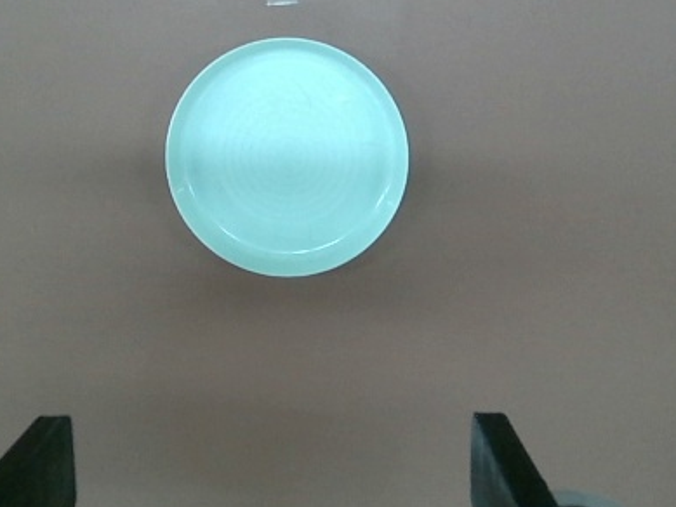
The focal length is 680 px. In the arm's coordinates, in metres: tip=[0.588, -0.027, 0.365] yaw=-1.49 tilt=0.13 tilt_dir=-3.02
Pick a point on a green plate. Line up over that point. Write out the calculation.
Green plate: pixel (287, 158)
Where the gripper would land: (298, 151)
Error right in the image ≈ -0.009 m
Error up in the image ≈ -0.006 m
Image right, in the arm's axes = (cos(yaw), sin(yaw)) = (cos(-1.49), sin(-1.49)) = (0.081, -0.997)
Image up, in the arm's axes = (-sin(yaw), cos(yaw)) = (0.997, 0.081)
Move = error right * image right + error up * image up = -0.009 * (0.081, -0.997) + (-0.006) * (0.997, 0.081) = (-0.007, 0.008) m
New position = tip + move = (0.588, -0.027) + (-0.007, 0.008) = (0.581, -0.019) m
Length of the move = sqrt((-0.007)^2 + 0.008^2) = 0.011 m
Lined up before the move (within 0.02 m)? 0.011 < 0.02, so yes
